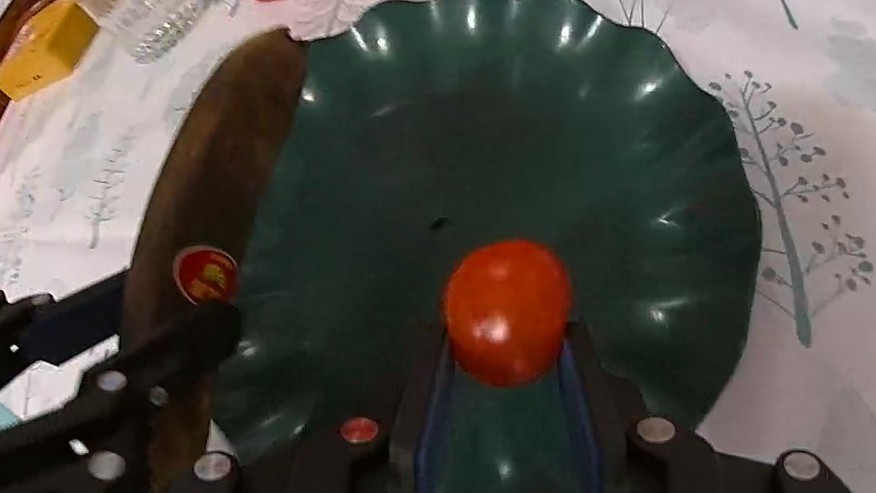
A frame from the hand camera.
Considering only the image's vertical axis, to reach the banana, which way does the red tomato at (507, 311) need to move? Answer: Up
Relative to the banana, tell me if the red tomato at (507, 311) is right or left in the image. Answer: Right
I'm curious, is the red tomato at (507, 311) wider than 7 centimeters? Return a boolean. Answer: False
